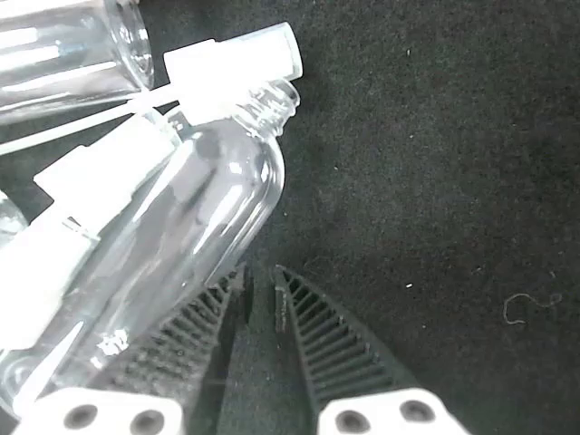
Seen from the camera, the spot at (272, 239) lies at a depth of 15.8 centimetres.
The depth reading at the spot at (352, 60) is 15.6 centimetres.
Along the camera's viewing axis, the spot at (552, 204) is 15.4 centimetres out.
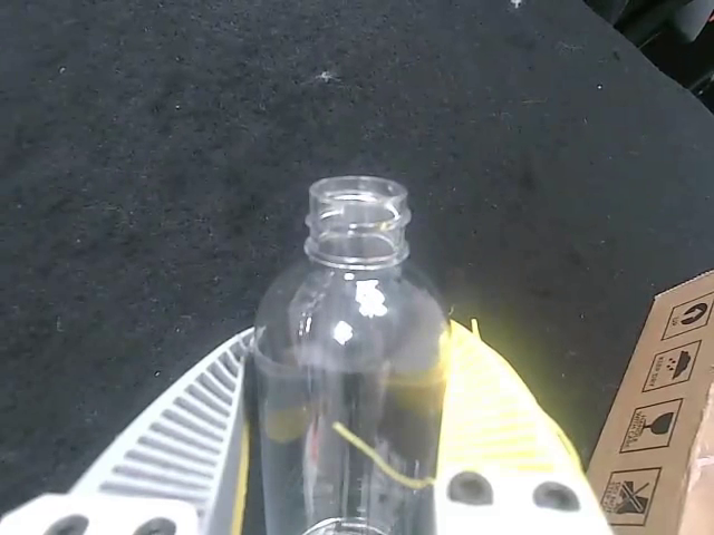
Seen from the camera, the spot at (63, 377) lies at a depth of 16.4 centimetres.
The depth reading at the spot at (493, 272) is 23.8 centimetres.
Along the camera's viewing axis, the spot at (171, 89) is 22.1 centimetres out.
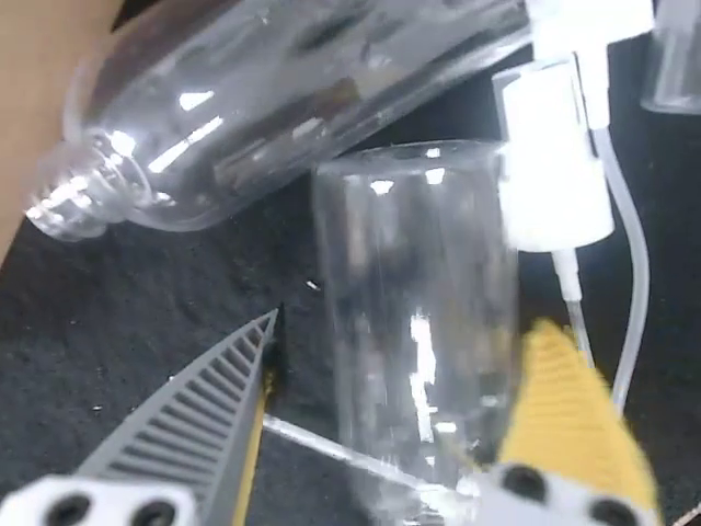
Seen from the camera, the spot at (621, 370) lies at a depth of 14.5 centimetres.
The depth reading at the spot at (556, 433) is 9.0 centimetres.
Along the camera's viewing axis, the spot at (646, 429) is 15.0 centimetres out.
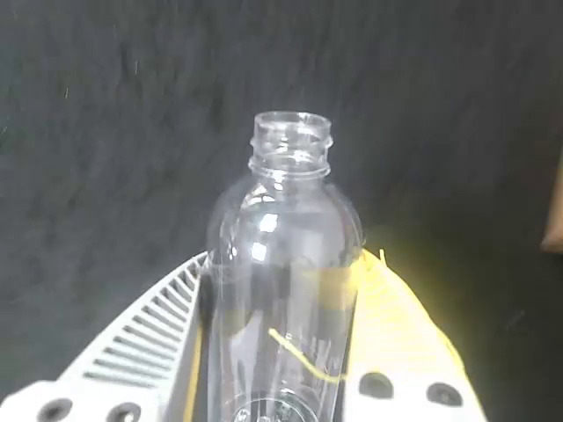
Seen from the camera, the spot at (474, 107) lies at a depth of 20.4 centimetres.
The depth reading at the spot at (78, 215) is 23.1 centimetres.
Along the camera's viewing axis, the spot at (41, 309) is 23.0 centimetres out.
